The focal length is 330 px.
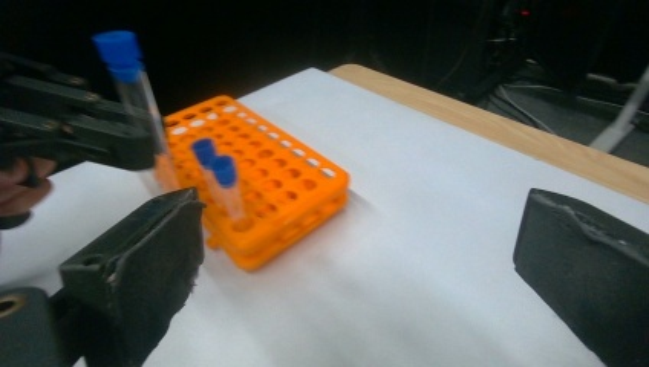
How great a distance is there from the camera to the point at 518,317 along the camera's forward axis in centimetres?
24.5

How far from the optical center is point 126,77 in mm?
154

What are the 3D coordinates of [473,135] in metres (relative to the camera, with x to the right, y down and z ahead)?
(0.190, -0.060, 0.420)

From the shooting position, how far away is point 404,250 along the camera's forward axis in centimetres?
29.7

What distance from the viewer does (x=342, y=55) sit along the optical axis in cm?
159.6

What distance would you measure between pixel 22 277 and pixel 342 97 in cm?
43.3

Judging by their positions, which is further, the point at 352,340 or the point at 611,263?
the point at 352,340

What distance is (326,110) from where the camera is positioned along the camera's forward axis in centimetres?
48.9

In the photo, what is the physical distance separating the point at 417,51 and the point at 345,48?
0.340 m

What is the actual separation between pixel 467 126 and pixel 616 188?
0.181 meters

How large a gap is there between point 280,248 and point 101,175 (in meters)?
0.274

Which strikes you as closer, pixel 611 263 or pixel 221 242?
pixel 611 263

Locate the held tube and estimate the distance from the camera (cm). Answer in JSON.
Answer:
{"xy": [138, 84], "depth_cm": 15.9}

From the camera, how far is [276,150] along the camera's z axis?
0.341m

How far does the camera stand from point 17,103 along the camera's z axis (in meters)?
0.188

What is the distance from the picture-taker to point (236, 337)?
9.78 inches

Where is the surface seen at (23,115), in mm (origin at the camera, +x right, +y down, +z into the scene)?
(-154, -35, 169)
